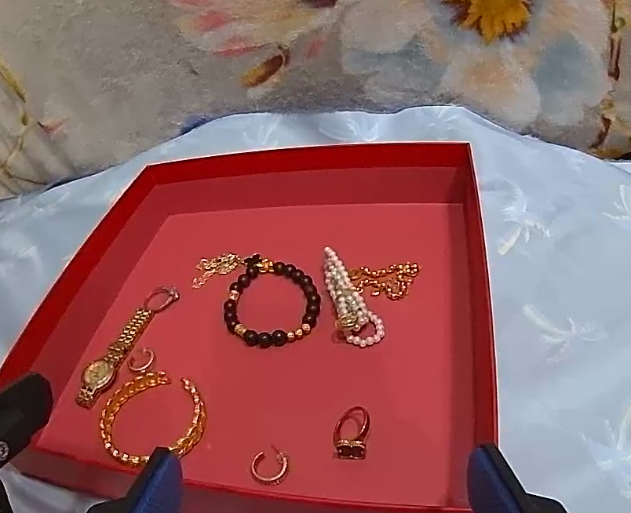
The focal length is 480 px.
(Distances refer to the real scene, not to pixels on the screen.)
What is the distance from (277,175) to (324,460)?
21.2cm

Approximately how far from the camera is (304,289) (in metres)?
0.288

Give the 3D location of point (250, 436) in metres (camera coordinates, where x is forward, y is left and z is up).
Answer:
(0.220, 0.032, -0.086)

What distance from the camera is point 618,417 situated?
0.649ft

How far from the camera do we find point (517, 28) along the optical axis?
32.7 cm

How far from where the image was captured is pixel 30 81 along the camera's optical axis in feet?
1.435

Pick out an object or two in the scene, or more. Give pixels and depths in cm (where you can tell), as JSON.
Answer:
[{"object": "pearl hair clip", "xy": [351, 296], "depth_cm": 26.5}, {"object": "dark bead bracelet", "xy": [276, 336]}, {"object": "gold bangle", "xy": [106, 420]}, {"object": "gold watch", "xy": [103, 374], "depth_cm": 25.6}, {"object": "ring", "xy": [352, 433]}, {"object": "red tray", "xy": [484, 354]}]

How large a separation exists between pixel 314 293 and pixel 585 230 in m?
0.188

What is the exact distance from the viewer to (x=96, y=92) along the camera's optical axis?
1.456 ft

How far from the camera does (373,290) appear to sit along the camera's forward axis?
0.282 meters

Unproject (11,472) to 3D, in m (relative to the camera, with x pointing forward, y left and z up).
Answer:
(0.216, 0.174, -0.114)

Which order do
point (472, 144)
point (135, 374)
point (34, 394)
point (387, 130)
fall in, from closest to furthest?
point (34, 394)
point (135, 374)
point (472, 144)
point (387, 130)

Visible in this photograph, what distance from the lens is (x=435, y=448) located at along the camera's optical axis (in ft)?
0.656

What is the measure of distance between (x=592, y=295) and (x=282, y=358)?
0.186 m

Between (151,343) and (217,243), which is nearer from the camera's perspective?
(151,343)

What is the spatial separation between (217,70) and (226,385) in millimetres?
296

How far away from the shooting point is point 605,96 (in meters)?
0.345

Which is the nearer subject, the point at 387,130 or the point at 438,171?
the point at 438,171
